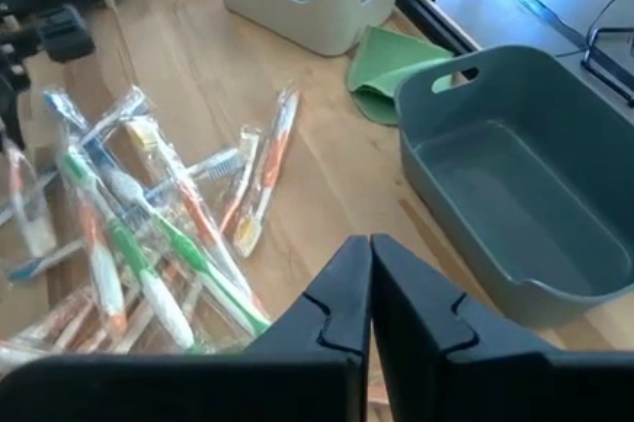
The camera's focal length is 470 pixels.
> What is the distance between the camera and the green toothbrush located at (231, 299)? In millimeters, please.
301 mm
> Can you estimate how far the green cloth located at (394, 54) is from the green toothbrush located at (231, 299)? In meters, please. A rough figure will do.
0.30 m
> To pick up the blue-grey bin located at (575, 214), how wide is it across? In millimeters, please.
152 mm
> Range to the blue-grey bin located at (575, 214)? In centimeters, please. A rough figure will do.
37 cm
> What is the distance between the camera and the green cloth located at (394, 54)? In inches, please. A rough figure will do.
19 in
